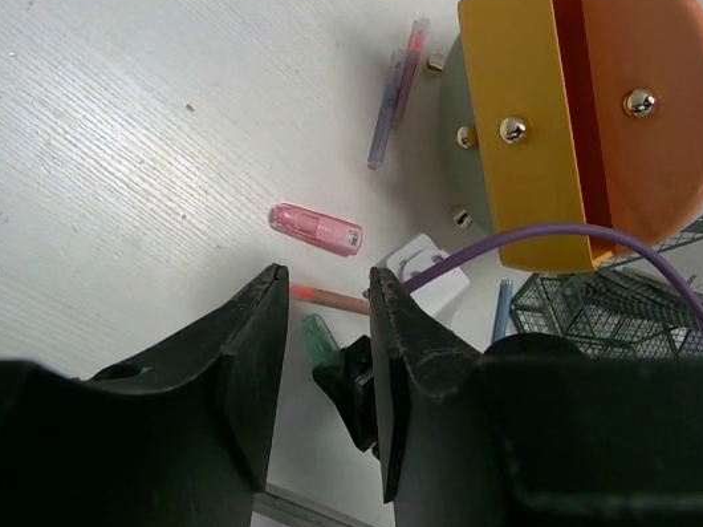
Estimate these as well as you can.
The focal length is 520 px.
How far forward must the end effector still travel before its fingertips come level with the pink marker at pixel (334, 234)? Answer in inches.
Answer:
7.4 inches
